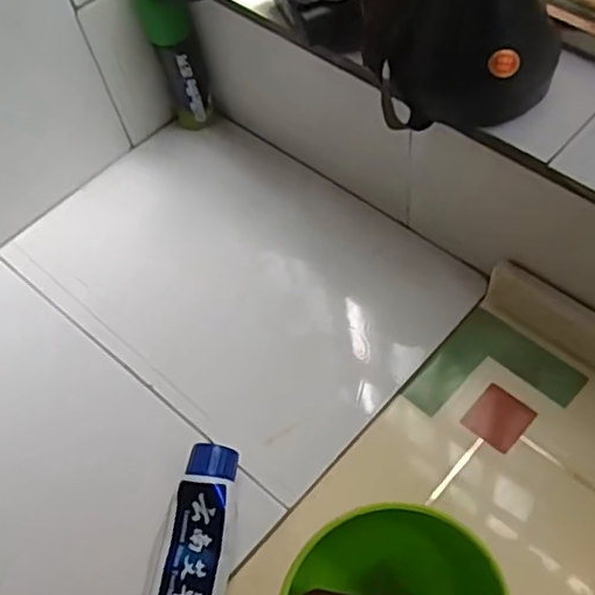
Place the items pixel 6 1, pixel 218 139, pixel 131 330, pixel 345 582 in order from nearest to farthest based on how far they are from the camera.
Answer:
pixel 345 582 → pixel 6 1 → pixel 131 330 → pixel 218 139

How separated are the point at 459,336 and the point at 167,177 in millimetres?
294

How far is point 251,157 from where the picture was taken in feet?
2.115

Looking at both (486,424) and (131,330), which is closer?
(486,424)

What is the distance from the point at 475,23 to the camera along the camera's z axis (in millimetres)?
410

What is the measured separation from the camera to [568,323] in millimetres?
471

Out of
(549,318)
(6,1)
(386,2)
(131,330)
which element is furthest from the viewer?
(131,330)

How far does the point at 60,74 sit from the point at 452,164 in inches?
12.66

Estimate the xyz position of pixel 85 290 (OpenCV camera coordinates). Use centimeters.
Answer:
(-17.5, -0.4, 58.9)

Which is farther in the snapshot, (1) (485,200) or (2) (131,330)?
(2) (131,330)

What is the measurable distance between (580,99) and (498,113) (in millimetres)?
69

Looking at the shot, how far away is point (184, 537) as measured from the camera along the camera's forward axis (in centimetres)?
42.8

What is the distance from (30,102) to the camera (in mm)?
601

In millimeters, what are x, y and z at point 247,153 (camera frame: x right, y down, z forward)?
(-45, -130, 647)

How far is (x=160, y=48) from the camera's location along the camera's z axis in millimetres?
607

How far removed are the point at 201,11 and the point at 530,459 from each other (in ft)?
1.435

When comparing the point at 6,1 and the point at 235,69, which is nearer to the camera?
the point at 6,1

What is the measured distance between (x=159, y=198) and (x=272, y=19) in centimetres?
18.0

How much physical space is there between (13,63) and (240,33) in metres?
0.180

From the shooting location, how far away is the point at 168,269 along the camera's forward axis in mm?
607

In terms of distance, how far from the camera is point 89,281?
0.592m

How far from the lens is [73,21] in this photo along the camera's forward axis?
555mm

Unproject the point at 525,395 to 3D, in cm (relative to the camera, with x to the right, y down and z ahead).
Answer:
(15.9, 6.8, 46.5)
